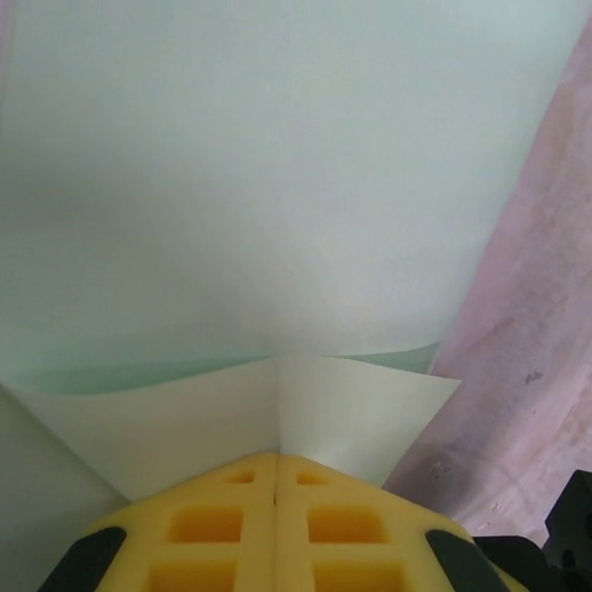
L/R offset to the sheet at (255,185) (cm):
0.3 left
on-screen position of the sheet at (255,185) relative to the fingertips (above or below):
above
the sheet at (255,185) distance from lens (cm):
6.8
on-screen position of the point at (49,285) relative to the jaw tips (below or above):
above
